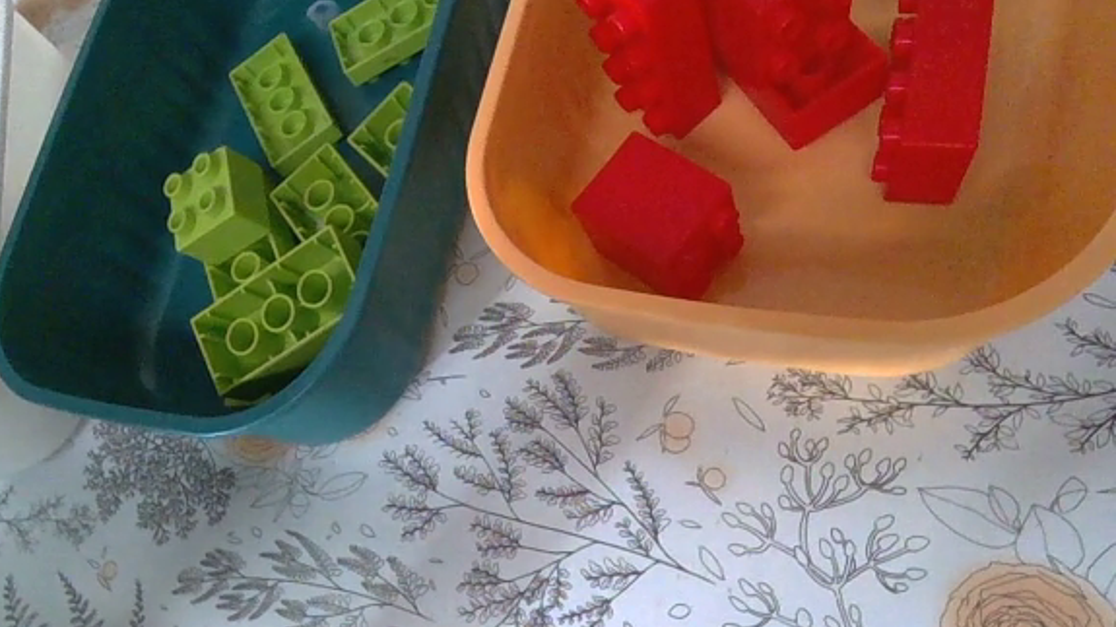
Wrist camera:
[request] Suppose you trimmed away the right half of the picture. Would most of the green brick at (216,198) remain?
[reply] yes
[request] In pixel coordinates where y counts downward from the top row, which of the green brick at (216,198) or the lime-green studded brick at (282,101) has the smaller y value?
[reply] the lime-green studded brick
